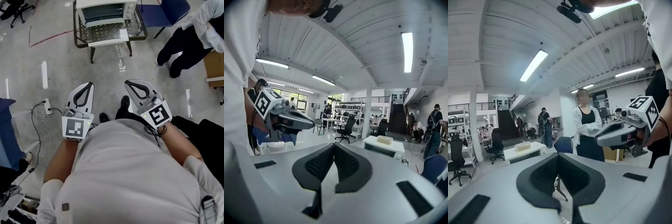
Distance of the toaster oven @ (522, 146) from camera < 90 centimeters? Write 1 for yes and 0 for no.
1
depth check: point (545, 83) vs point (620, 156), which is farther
point (545, 83)
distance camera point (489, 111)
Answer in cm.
approx. 557 centimeters
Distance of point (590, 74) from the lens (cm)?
approx. 297 centimeters
